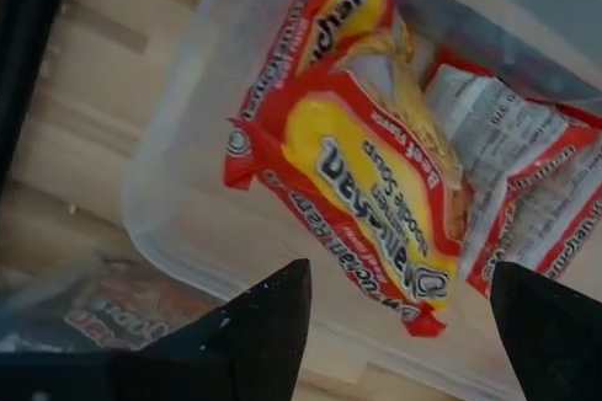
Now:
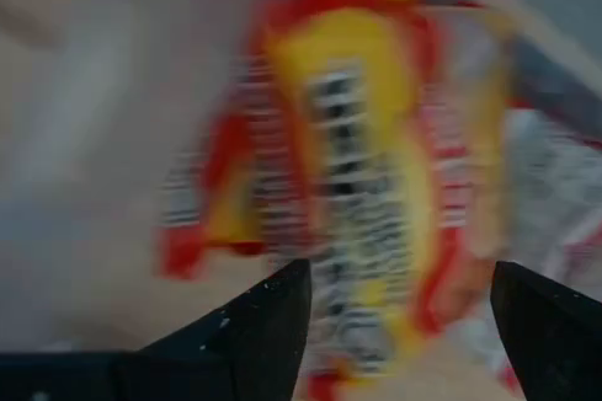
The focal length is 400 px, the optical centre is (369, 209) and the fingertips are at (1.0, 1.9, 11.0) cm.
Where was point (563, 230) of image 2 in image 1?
[510, 165]
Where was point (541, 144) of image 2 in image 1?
[495, 102]
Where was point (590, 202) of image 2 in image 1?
[531, 143]
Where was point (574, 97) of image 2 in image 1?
[530, 65]
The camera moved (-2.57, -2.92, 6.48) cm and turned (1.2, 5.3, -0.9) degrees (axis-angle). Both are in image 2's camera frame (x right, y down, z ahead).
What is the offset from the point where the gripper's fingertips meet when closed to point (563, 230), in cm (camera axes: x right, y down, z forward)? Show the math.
Same point in image 1: (510, 165)
Lens distortion: small
Corrected for the turn = (510, 165) rotated by (-1.2, -5.3, 0.9) degrees = (470, 176)
Parallax in x = 470 - 563 = -93 px
Pixels from centre = 470 - 369 = 101 px
Depth = (focal length * move right - pixels from centre * move ahead) / parallax = (400 * (-2.57) - 101 * 6.48) / (-93) = (-1028 - 654.48) / (-93) = -1682.48 / (-93) = 18.1 cm
Right of the camera = (x - centre x) * depth / focal length = (563 - 369) * 18.1 / 400 = 8.8 cm
Down from the camera = (y - centre y) * depth / focal length = (230 - 209) * 18.1 / 400 = 1.0 cm
From the fingertips = (right, down, depth) - fingertips = (8.8, 1.0, 18.1) - (1.0, 1.9, 11.0) = (7.8, -0.9, 7.1) cm
Between the fingers? no
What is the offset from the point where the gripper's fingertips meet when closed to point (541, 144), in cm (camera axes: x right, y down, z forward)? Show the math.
Same point in image 1: (495, 102)
Lens distortion: small
Corrected for the turn = (495, 102) rotated by (-1.2, -5.3, 0.9) degrees = (456, 115)
Parallax in x = 456 - 541 = -85 px
Pixels from centre = 456 - 369 = 87 px
Depth = (focal length * move right - pixels from centre * move ahead) / parallax = (400 * (-2.57) - 87 * 6.48) / (-85) = (-1028 - 563.76) / (-85) = -1591.76 / (-85) = 18.7 cm
Right of the camera = (x - centre x) * depth / focal length = (541 - 369) * 18.7 / 400 = 8.0 cm
Down from the camera = (y - centre y) * depth / focal length = (144 - 209) * 18.7 / 400 = -3.0 cm
From the fingertips = (right, down, depth) - fingertips = (8.0, -3.0, 18.7) - (1.0, 1.9, 11.0) = (7.0, -4.9, 7.7) cm
Between the fingers? no
